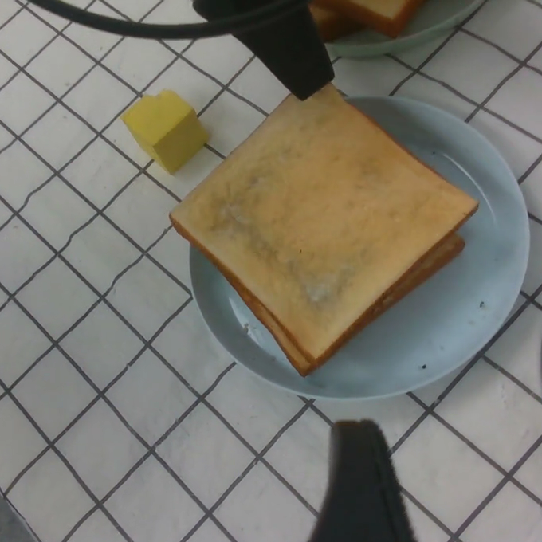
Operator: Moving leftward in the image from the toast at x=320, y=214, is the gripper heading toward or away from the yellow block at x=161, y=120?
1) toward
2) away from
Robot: 1) toward
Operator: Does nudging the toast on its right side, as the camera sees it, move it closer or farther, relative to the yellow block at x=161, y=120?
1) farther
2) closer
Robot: 2) closer
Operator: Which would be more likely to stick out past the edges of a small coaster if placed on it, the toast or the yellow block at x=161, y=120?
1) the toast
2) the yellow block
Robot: 1) the toast
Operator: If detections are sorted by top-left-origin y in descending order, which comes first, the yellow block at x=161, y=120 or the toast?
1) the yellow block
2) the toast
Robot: 2) the toast
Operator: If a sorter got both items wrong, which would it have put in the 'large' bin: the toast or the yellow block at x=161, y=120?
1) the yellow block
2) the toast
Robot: 1) the yellow block
